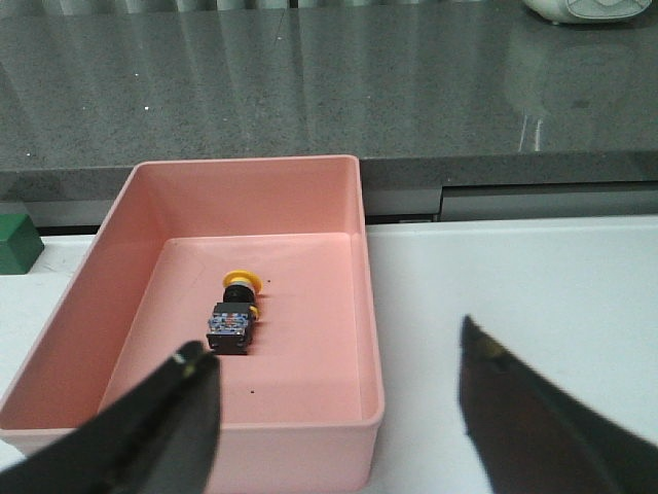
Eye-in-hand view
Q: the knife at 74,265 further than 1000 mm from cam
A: I can't spot any knife.
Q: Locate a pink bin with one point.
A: 367,310
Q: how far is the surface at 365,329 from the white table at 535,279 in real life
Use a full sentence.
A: The segment joining the white table at 535,279 and the surface at 365,329 has a length of 235 mm.
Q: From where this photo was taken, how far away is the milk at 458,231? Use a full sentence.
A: I'd need a view that shows the milk, and this one doesn't.
